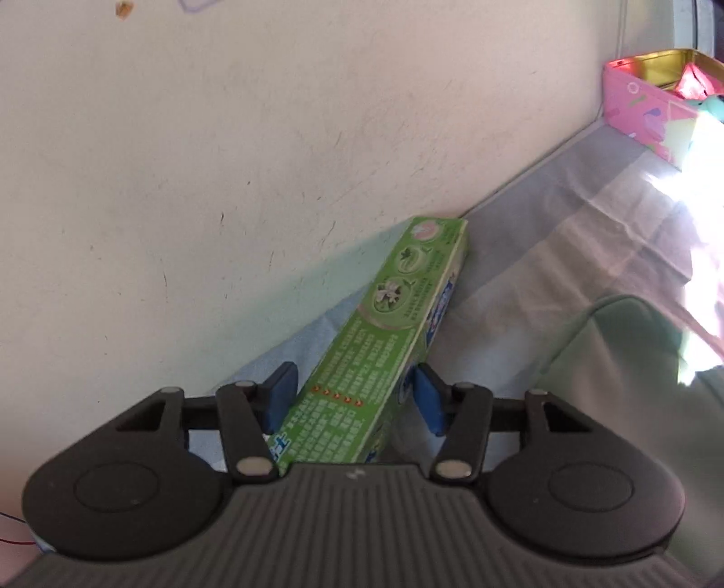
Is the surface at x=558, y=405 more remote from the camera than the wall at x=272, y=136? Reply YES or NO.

NO

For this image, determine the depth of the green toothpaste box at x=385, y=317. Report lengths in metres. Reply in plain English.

The camera is 0.167 m from the green toothpaste box at x=385, y=317.

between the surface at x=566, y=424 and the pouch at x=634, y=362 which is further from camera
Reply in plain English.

I'd go with the pouch at x=634, y=362.

